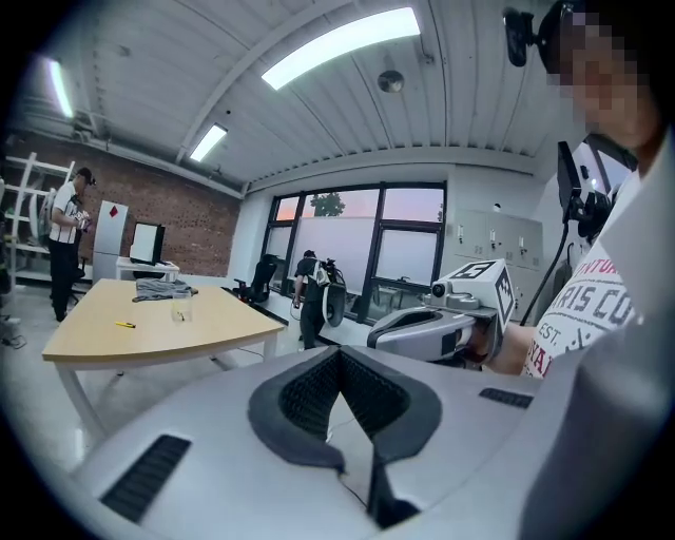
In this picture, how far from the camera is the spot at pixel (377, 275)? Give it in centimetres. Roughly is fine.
237 centimetres
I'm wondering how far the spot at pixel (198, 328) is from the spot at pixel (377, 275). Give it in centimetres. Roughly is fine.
219 centimetres
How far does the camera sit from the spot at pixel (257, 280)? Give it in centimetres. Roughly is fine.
262 centimetres
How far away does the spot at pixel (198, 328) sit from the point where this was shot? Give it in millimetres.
555 millimetres
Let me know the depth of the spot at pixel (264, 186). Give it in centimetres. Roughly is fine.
329 centimetres
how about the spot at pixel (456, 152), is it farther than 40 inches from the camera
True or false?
true
